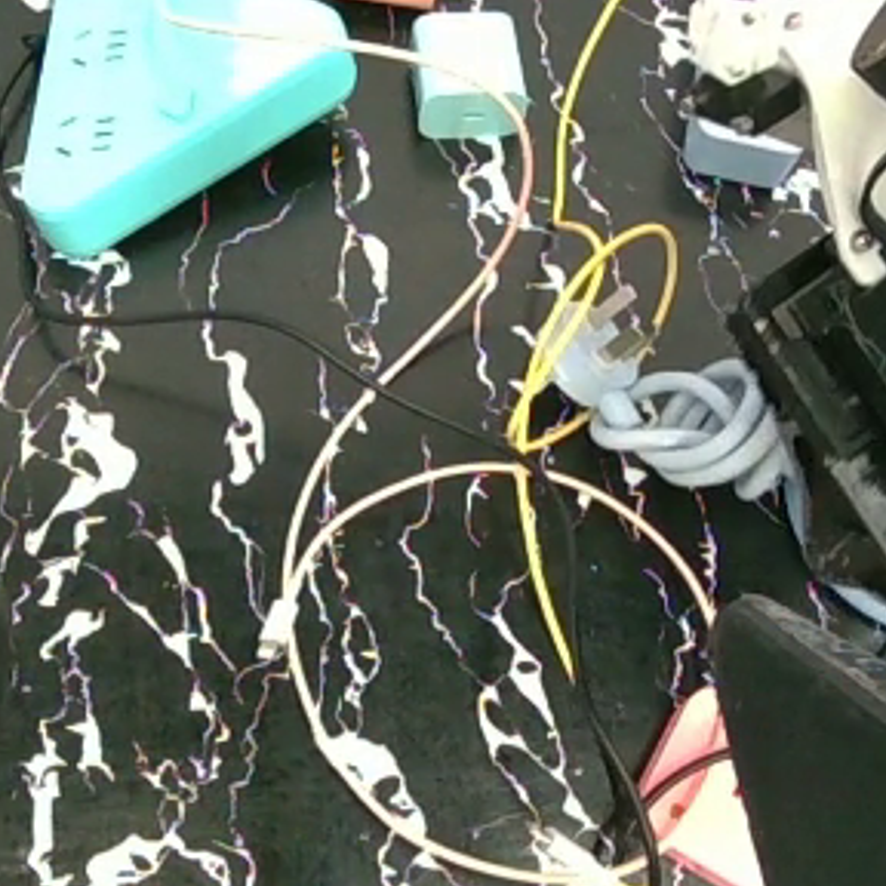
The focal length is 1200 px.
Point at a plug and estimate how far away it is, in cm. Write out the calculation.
Location: (604, 355)
Endpoints: (579, 307), (621, 390)
Apparent span = √((621 - 579)² + (390 - 307)²) = 93 px
Real span ≈ 3.3 cm
Depth = focal length × real span / apparent span = 1200 × 3.3 / 93 = 42.6 cm
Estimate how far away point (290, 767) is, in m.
0.386
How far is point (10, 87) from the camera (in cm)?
48.5
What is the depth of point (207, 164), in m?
0.448
